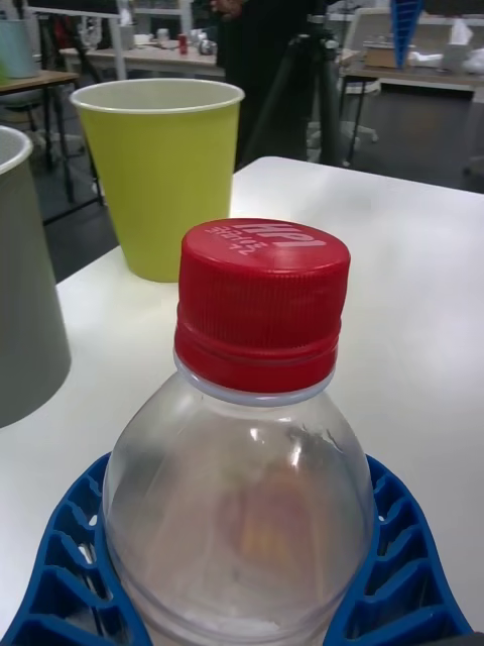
Calculate the distance from the gray bin seen at x=25, y=294 to point x=18, y=240. (in millimeters) Tell me briefly. Answer: Roughly 47 mm in a straight line.
Can you tell how far the gray bin seen at x=25, y=294 is from the camera? (in millimeters) Answer in a sentence. Answer: Its depth is about 333 mm.
Give me the range from the camera to point x=214, y=66. (in millimeters) Answer in a sentence. Answer: The depth is 2126 mm.
What's the as-the-crow-flies distance from point x=214, y=66 to point x=23, y=447? (in millimeters) Tell me briefly. Answer: 2323 mm
please estimate depth for point x=23, y=447
(in millimeters) Answer in a sentence. Answer: It's 366 mm away.
Can you measure point x=24, y=218 to point x=108, y=9? (in millimeters) Tell me briefly. Answer: About 2252 mm.
